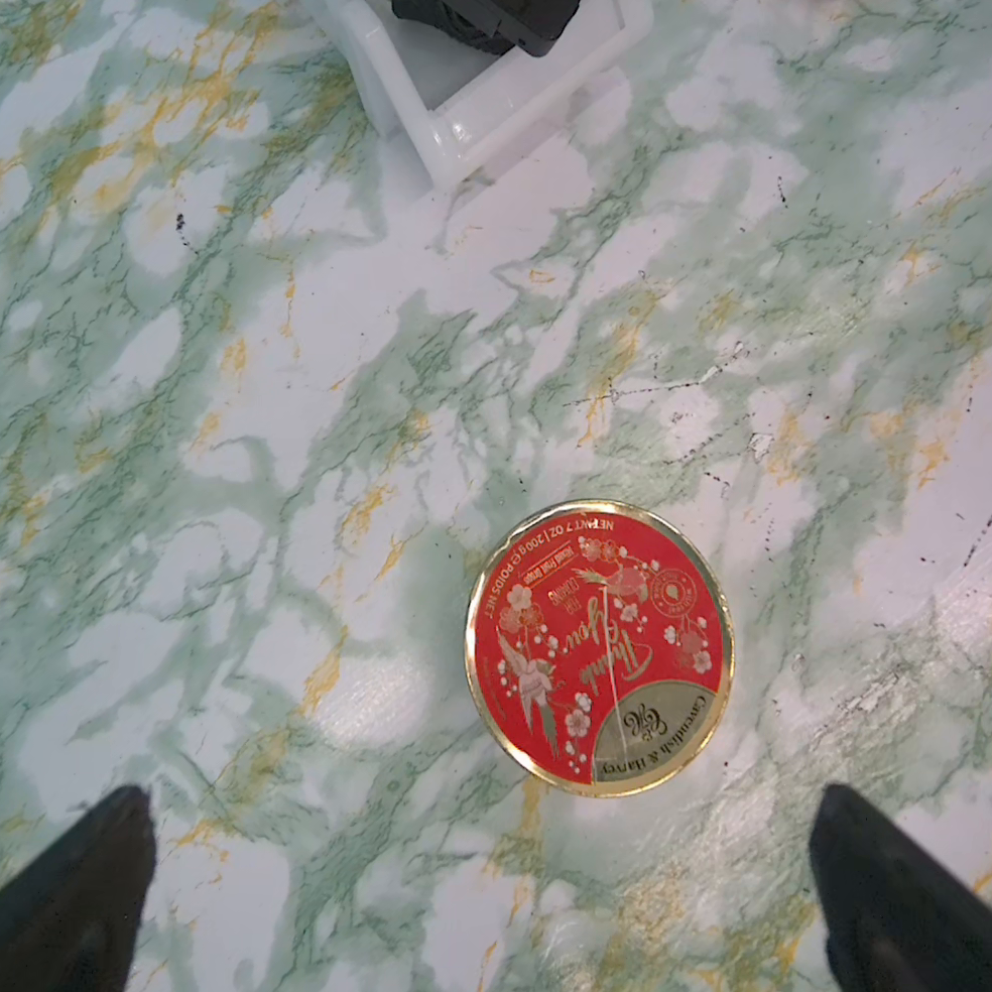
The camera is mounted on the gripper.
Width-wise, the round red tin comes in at 96 millimetres.
